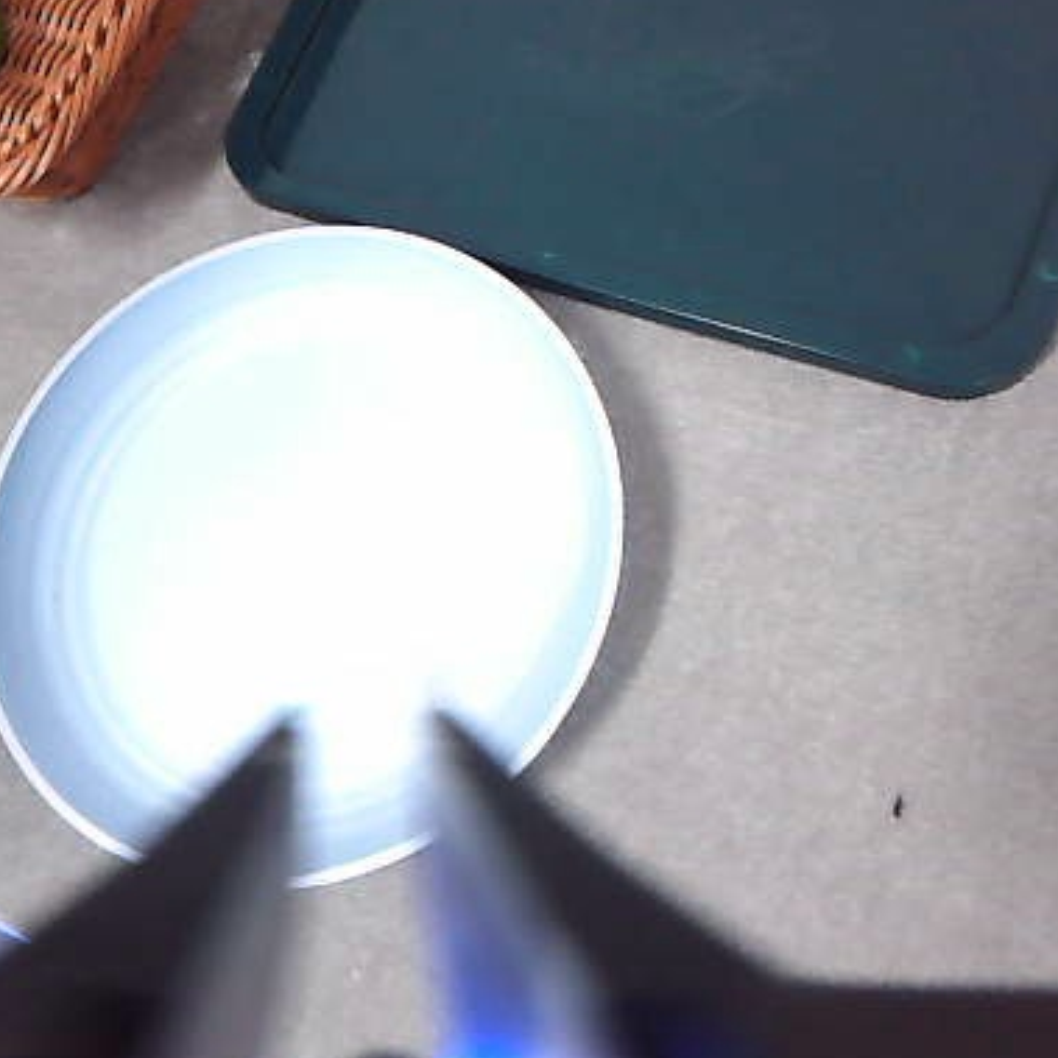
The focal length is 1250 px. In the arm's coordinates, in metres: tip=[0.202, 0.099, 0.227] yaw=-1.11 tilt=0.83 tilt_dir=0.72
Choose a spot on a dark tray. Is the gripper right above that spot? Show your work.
Dark tray: pixel (799, 107)
Spot straight below the gripper: (582, 931)
Offset right in the image: about 0.083 m
Offset up in the image: about 0.232 m
Image right, in the arm's axes = (cos(yaw), sin(yaw)) = (cos(-1.11), sin(-1.11)) = (0.445, -0.896)
Image up, in the arm's axes = (-sin(yaw), cos(yaw)) = (0.896, 0.445)
Move = offset right * image right + offset up * image up = 0.083 * (0.445, -0.896) + 0.232 * (0.896, 0.445) = (0.245, 0.029) m
New position = tip + move = (0.202, 0.099) + (0.245, 0.029) = (0.447, 0.128) m
Length of the move = sqrt(0.245^2 + 0.029^2) = 0.247 m
Lined up (within 0.02 m)? 0.247 >= 0.02, so no
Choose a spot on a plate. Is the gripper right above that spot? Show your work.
Plate: pixel (308, 489)
Spot straight below the gripper: (582, 931)
Offset right in the image: about -0.076 m
Offset up in the image: about 0.132 m
Image right, in the arm's axes = (cos(yaw), sin(yaw)) = (cos(-1.11), sin(-1.11)) = (0.445, -0.896)
Image up, in the arm's axes = (-sin(yaw), cos(yaw)) = (0.896, 0.445)
Move = offset right * image right + offset up * image up = -0.076 * (0.445, -0.896) + 0.132 * (0.896, 0.445) = (0.084, 0.127) m
New position = tip + move = (0.202, 0.099) + (0.084, 0.127) = (0.286, 0.226) m
Length of the move = sqrt(0.084^2 + 0.127^2) = 0.152 m
Lined up (within 0.02 m)? 0.152 >= 0.02, so no
